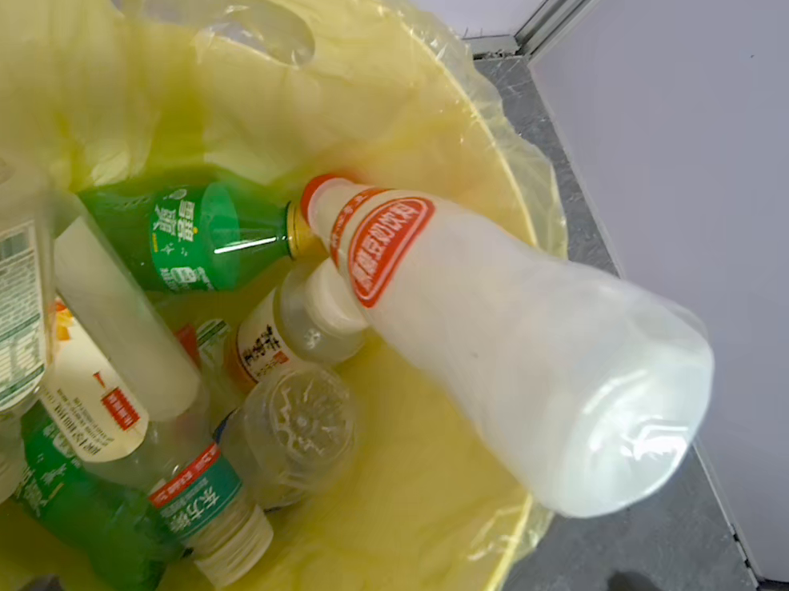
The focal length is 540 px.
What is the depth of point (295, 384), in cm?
28.9
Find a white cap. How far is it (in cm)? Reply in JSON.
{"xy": [223, 565], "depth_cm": 27.5}
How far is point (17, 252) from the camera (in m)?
0.195
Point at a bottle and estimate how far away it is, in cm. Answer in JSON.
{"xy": [197, 236], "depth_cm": 30.2}
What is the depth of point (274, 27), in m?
0.240
